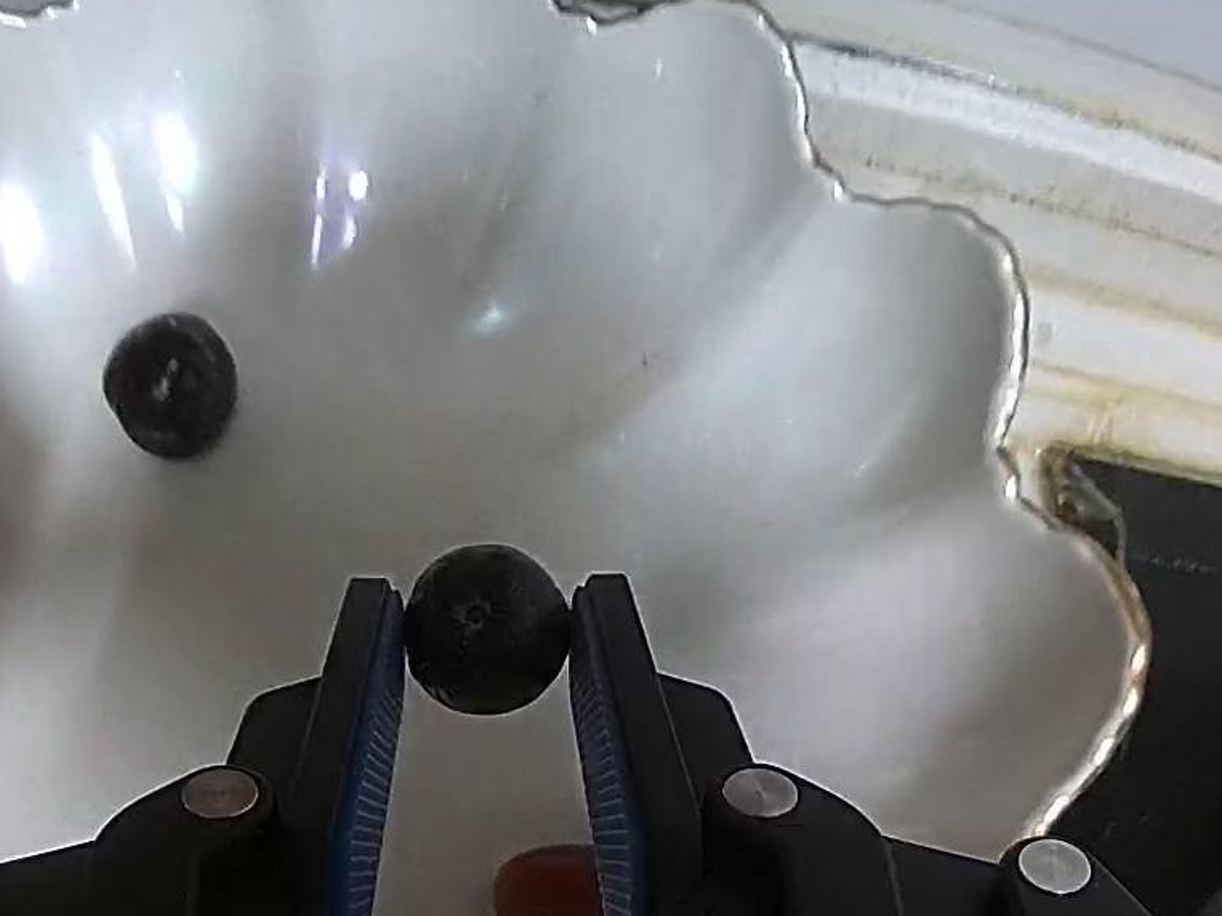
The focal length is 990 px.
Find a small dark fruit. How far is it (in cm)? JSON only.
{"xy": [486, 630], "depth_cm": 11.7}
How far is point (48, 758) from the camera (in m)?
0.168
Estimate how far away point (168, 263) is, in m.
0.213
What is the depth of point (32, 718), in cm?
17.2
